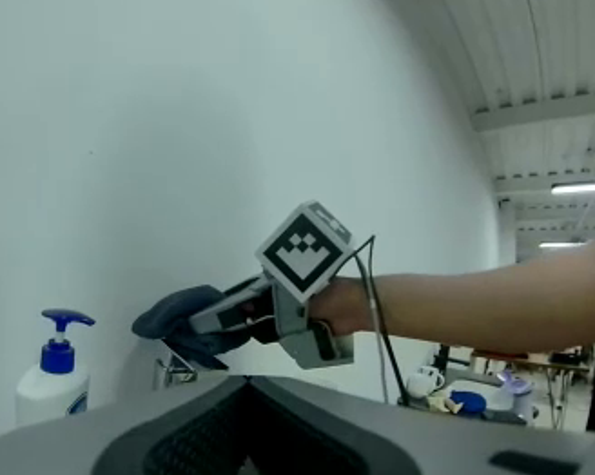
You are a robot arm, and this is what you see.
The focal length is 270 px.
**Between the spot at (225,127) and the spot at (28,381), what's the distance?
Options: 420 millimetres | 771 millimetres | 1418 millimetres**
420 millimetres

**depth from camera for the spot at (225,127)
Options: 737 millimetres | 417 millimetres**
417 millimetres

**I'd like to know the distance between the spot at (220,289) and the spot at (256,142).
Options: 60 millimetres | 125 millimetres | 261 millimetres | 546 millimetres**
261 millimetres

**From where the camera stands, is the spot at (220,289) or the spot at (28,381) closer?
Options: the spot at (220,289) | the spot at (28,381)**
the spot at (28,381)

